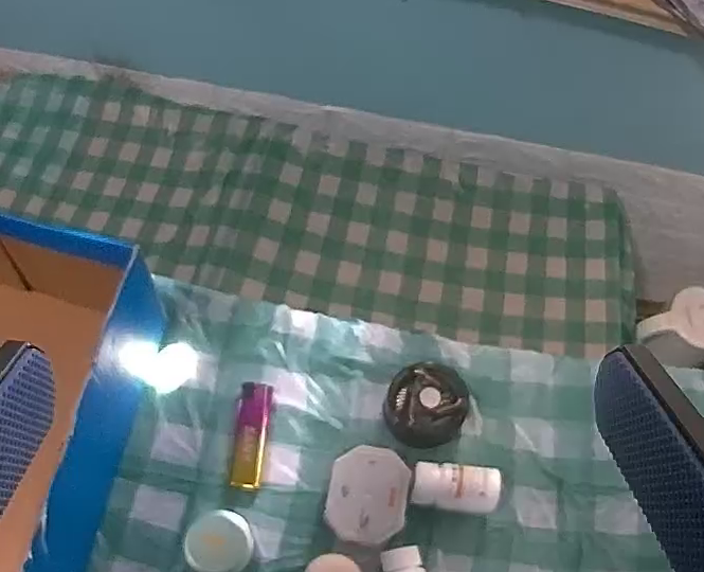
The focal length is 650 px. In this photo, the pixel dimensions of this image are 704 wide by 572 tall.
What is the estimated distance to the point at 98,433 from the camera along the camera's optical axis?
386 millimetres

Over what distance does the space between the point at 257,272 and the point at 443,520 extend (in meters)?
0.534

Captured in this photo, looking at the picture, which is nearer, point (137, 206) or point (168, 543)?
point (168, 543)

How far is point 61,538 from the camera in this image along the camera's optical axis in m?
0.351

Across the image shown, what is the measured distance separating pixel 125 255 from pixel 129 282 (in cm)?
2.0

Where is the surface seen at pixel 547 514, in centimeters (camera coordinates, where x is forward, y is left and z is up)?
(43.4, -13.8, -16.7)

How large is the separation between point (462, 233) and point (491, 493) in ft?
1.939

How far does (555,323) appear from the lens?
88.5cm

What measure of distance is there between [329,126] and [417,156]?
14.7 centimetres

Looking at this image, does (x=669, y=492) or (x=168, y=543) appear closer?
(x=669, y=492)

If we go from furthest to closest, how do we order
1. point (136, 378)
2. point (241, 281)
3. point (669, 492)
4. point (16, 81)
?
point (16, 81), point (241, 281), point (136, 378), point (669, 492)

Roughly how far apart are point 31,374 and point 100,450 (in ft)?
1.059

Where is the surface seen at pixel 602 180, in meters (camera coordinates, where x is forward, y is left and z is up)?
(0.992, -0.407, 0.158)

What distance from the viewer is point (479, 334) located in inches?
34.83

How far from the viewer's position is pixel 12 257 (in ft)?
1.480

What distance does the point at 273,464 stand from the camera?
0.446m

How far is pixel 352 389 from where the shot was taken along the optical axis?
1.567 ft

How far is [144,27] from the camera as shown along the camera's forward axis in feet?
3.057

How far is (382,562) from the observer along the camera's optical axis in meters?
0.401

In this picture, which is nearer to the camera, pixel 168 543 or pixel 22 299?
pixel 168 543

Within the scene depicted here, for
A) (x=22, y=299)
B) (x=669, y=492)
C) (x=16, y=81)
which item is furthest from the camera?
(x=16, y=81)

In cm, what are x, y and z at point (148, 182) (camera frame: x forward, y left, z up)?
(98.5, 32.0, 15.7)

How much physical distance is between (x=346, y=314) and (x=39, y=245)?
0.516 metres
